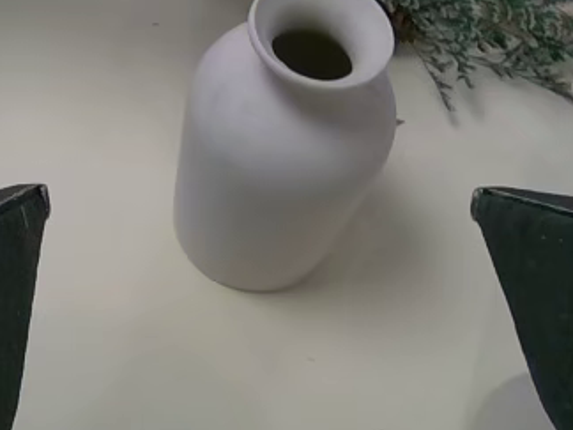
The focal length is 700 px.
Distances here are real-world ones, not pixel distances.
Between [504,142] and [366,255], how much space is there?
0.116 meters

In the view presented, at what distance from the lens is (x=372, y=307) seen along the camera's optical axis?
34.0 centimetres

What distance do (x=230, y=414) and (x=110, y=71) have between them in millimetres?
180

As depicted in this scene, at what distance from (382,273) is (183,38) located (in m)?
0.164

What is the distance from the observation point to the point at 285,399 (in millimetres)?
312

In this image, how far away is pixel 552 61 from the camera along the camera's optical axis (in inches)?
16.96

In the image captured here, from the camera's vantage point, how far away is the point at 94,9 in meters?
0.369

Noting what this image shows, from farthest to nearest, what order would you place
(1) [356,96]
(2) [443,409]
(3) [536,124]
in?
(3) [536,124]
(2) [443,409]
(1) [356,96]

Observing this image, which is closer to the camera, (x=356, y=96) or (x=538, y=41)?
(x=356, y=96)

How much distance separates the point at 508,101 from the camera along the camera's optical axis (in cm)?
41.8

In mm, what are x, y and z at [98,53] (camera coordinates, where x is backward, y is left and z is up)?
(-358, 99, 85)

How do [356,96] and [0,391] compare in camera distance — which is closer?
[0,391]

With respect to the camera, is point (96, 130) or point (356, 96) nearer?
point (356, 96)

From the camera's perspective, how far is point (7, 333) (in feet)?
0.272

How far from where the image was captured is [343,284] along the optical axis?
341 millimetres

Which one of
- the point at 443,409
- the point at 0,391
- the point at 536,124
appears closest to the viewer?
the point at 0,391

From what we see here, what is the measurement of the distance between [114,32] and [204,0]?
5.8cm

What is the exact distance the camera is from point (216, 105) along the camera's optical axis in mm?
241

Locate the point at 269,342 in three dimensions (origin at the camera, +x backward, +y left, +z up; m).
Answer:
(-0.320, 0.008, -0.056)

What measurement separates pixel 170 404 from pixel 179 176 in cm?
9.5

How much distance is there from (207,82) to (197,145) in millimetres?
25

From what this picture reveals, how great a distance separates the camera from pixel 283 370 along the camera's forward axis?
1.038 ft

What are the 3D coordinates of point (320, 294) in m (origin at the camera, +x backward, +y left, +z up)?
(-0.336, -0.016, -0.036)
